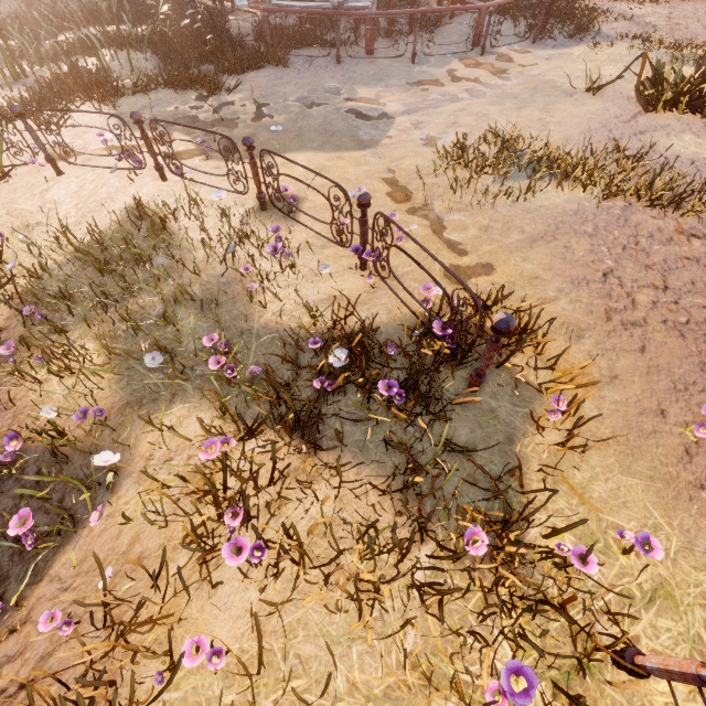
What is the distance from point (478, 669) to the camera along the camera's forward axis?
212 cm

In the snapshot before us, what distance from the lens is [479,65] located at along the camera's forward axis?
924 cm

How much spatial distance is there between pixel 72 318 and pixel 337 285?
3.29 m

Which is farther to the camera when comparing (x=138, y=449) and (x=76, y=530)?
(x=138, y=449)

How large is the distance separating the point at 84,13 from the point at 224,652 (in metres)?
19.6

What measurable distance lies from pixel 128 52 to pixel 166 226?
8579 millimetres

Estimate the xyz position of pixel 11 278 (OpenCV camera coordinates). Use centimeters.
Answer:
(-440, -96, 455)

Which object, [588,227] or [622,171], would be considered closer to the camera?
[588,227]

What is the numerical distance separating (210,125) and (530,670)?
9.18 meters

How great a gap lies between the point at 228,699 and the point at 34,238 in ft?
19.5

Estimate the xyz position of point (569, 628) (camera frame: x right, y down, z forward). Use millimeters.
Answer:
(1324, 1681, 2156)

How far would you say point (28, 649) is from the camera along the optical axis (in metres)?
2.35

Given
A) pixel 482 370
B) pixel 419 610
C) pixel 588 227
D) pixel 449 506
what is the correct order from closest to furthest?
1. pixel 419 610
2. pixel 449 506
3. pixel 482 370
4. pixel 588 227

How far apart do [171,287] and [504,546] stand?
165 inches

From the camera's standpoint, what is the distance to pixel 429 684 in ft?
6.57

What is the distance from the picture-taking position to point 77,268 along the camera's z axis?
451cm

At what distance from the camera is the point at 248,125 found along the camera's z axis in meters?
7.20

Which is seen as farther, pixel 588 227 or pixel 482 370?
pixel 588 227

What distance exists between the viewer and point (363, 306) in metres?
3.99

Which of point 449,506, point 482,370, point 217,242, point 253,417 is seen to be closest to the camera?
point 449,506

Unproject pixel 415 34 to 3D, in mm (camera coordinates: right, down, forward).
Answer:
(1581, -8072, 8953)

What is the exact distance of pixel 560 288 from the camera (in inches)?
162

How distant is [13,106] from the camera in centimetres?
525
